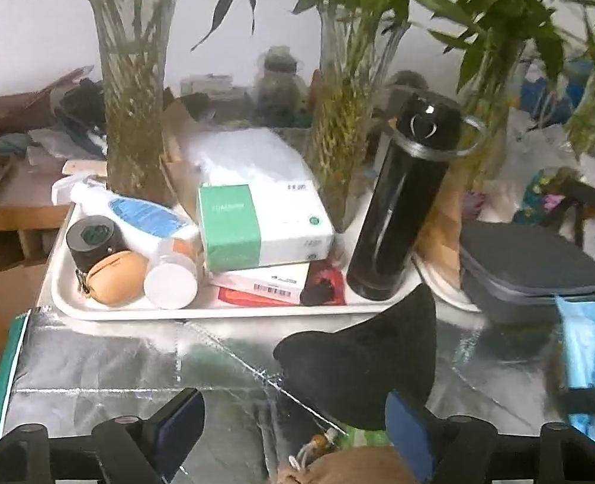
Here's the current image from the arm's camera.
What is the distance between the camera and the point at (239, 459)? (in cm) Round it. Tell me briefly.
Depth: 34 centimetres.
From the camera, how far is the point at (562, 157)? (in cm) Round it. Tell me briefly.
Looks like 63 centimetres.
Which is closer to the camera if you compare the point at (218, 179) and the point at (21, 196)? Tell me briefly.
Looks like the point at (218, 179).
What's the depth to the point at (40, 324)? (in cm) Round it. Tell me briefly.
Around 41 centimetres.
